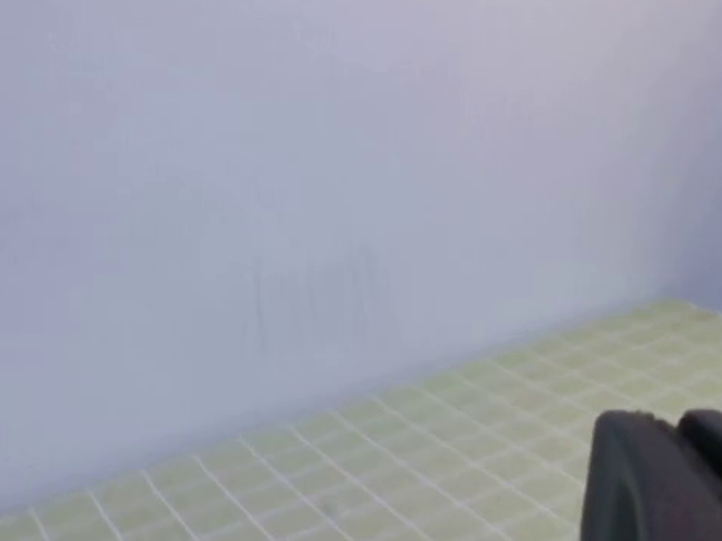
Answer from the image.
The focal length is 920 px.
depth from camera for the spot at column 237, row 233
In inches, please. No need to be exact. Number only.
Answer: 31
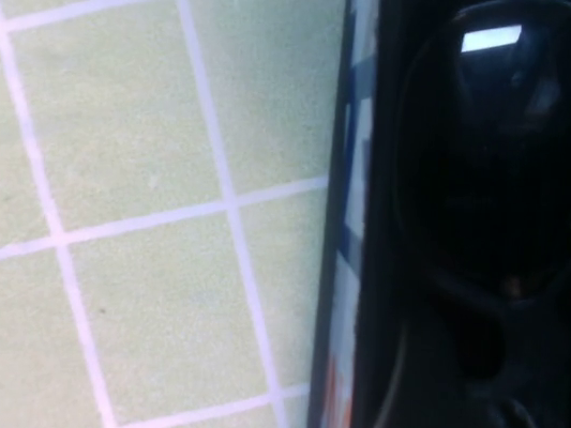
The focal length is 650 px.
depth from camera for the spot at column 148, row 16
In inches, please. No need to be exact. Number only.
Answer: 6
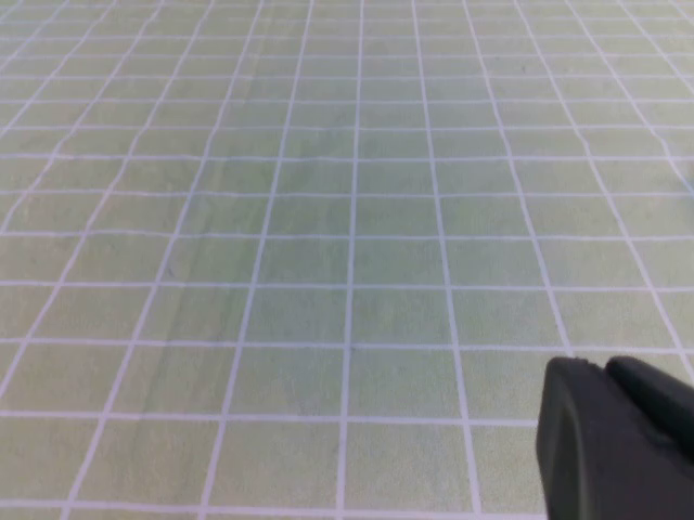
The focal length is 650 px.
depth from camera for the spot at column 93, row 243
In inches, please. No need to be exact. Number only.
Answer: 15
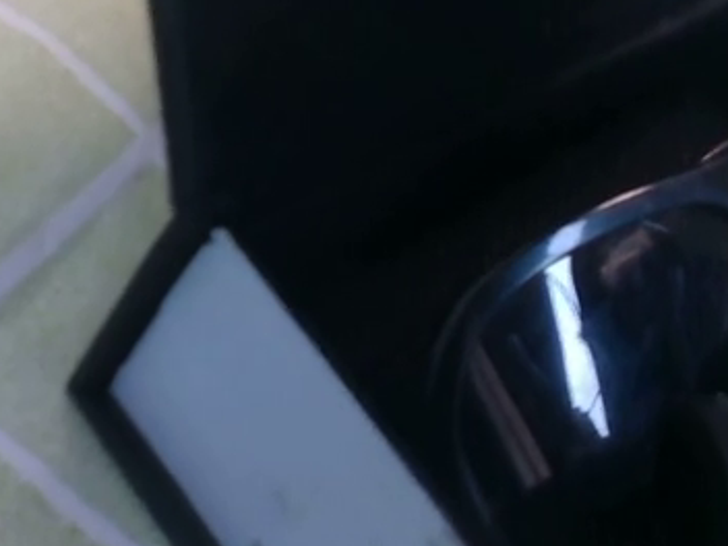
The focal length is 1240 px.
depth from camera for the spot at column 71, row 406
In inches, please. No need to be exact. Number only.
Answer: 5
